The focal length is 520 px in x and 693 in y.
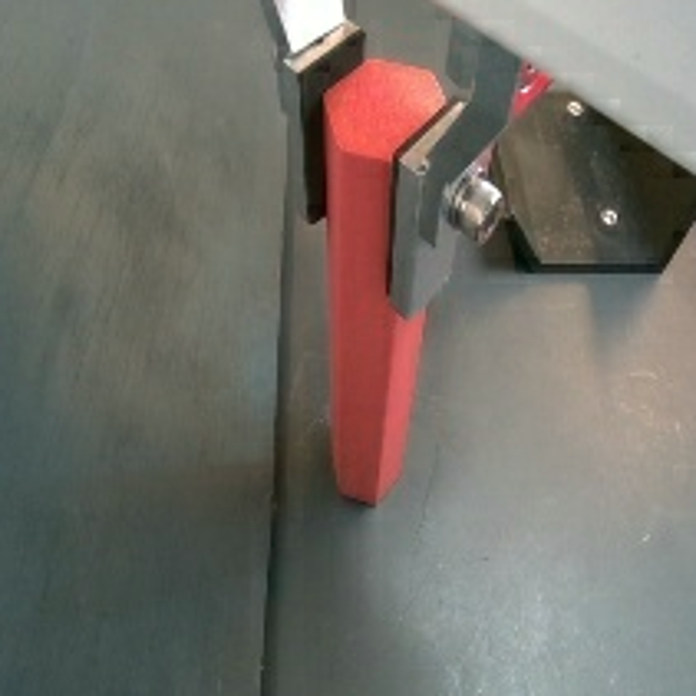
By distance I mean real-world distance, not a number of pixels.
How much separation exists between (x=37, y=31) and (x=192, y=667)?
20.1 cm

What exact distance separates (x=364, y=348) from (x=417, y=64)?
0.871 ft

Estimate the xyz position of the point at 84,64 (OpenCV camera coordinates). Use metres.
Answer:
(-0.117, -0.094, 0.224)

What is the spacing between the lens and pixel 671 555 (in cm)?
23.2

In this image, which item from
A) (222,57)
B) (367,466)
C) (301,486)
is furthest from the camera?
(222,57)

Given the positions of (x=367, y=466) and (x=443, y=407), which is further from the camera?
(x=443, y=407)

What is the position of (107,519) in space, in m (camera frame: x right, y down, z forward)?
(-0.081, 0.043, 0.173)

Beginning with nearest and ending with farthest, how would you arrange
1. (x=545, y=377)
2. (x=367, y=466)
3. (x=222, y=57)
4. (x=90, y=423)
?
(x=90, y=423) → (x=367, y=466) → (x=545, y=377) → (x=222, y=57)

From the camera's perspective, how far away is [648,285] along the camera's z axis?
29.6 cm

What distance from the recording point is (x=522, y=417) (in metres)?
0.259

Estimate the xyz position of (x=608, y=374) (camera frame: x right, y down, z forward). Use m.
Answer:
(0.138, 0.010, 0.271)

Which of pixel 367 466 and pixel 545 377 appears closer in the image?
pixel 367 466

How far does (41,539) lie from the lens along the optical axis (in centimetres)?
15.7

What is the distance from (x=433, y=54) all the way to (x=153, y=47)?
0.211 metres

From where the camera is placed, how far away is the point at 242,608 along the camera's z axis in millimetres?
201

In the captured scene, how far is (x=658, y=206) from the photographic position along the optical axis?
0.293m

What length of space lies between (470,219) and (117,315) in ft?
0.475

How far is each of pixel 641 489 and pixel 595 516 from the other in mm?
27

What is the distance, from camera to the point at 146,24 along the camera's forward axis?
0.855 feet

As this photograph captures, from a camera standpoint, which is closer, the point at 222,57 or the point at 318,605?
the point at 318,605

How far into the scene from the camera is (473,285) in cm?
29.3

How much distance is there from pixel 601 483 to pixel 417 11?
0.304 metres

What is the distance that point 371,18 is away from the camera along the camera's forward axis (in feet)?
1.311
